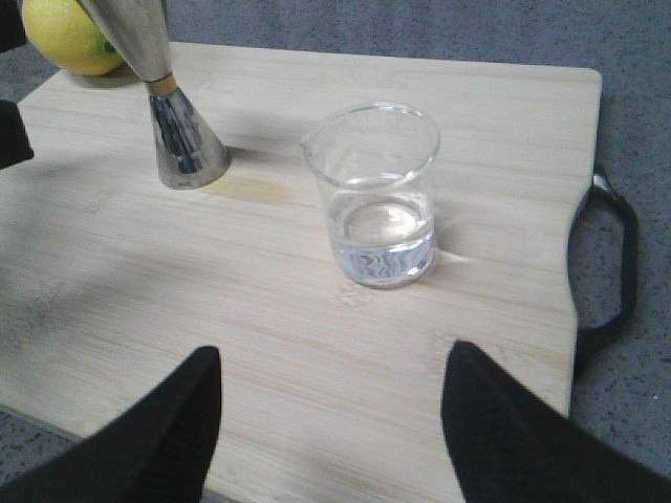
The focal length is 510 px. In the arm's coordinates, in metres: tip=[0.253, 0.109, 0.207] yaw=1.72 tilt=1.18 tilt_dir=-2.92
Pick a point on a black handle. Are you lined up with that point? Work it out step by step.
Black handle: pixel (592, 337)
Spot straight below the gripper: (380, 488)
Error right in the picture ≈ 0.082 m
Error up in the picture ≈ 0.049 m
Picture right, in the arm's axes = (cos(yaw), sin(yaw)) = (cos(1.72), sin(1.72)) = (-0.149, 0.989)
Picture up, in the arm's axes = (-sin(yaw), cos(yaw)) = (-0.989, -0.149)
Move = error right * picture right + error up * picture up = 0.082 * (-0.149, 0.989) + 0.049 * (-0.989, -0.149) = (-0.061, 0.074) m
Goal = tip + move = (0.253, 0.109) + (-0.061, 0.074) = (0.192, 0.183) m
Distance to move = sqrt((-0.061)^2 + 0.074^2) = 0.096 m
Lined up (within 0.02 m)? 0.096 >= 0.02, so no
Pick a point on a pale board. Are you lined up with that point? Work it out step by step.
Pale board: pixel (127, 271)
Spot straight below the gripper: (380, 488)
Error right in the picture ≈ -0.109 m
Error up in the picture ≈ 0.104 m
Picture right, in the arm's axes = (cos(yaw), sin(yaw)) = (cos(1.72), sin(1.72)) = (-0.149, 0.989)
Picture up, in the arm's axes = (-sin(yaw), cos(yaw)) = (-0.989, -0.149)
Move = error right * picture right + error up * picture up = -0.109 * (-0.149, 0.989) + 0.104 * (-0.989, -0.149) = (-0.087, -0.123) m
Goal = tip + move = (0.253, 0.109) + (-0.087, -0.123) = (0.166, -0.014) m
Distance to move = sqrt((-0.087)^2 + (-0.123)^2) = 0.151 m
Lined up (within 0.02 m)? 0.151 >= 0.02, so no
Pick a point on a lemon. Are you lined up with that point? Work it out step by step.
Lemon: pixel (61, 30)
Spot straight below the gripper: (380, 488)
Error right in the picture ≈ -0.172 m
Error up in the picture ≈ 0.272 m
Picture right, in the arm's axes = (cos(yaw), sin(yaw)) = (cos(1.72), sin(1.72)) = (-0.149, 0.989)
Picture up, in the arm's axes = (-sin(yaw), cos(yaw)) = (-0.989, -0.149)
Move = error right * picture right + error up * picture up = -0.172 * (-0.149, 0.989) + 0.272 * (-0.989, -0.149) = (-0.243, -0.211) m
Goal = tip + move = (0.253, 0.109) + (-0.243, -0.211) = (0.010, -0.102) m
Distance to move = sqrt((-0.243)^2 + (-0.211)^2) = 0.322 m
Lined up (within 0.02 m)? 0.322 >= 0.02, so no
